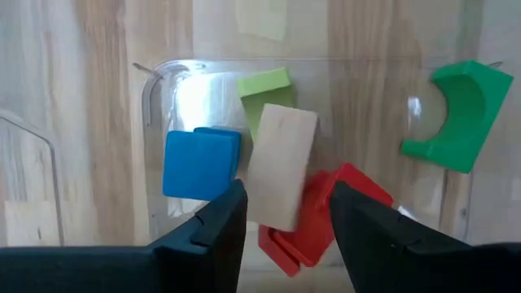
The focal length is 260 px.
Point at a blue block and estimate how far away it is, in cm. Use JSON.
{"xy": [207, 183], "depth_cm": 14.5}
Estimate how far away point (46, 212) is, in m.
0.18
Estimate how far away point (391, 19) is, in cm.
17.2
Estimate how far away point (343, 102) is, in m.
0.18
